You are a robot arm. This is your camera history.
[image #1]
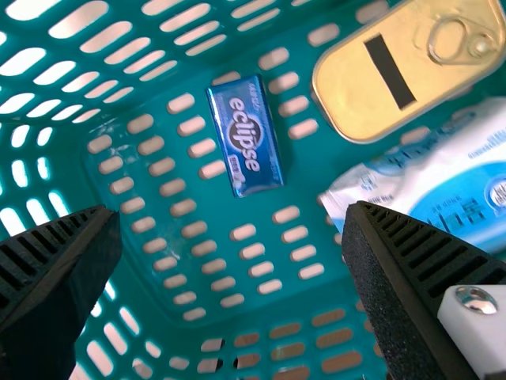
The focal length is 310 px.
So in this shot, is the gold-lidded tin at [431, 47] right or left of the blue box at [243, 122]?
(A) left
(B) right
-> B
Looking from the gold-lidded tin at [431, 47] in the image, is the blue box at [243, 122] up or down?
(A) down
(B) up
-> A
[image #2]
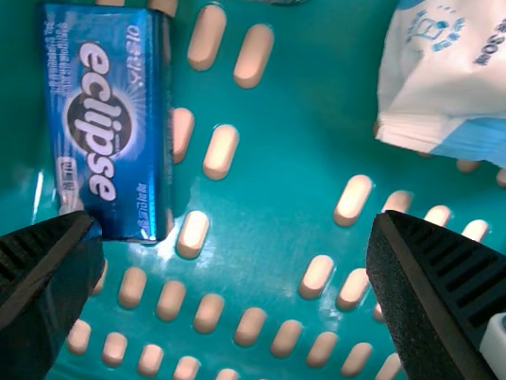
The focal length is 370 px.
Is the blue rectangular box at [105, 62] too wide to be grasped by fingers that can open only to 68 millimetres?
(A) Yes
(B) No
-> B
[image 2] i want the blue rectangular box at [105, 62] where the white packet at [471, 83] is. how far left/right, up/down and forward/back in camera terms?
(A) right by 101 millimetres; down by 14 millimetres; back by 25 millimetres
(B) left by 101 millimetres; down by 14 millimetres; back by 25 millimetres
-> A
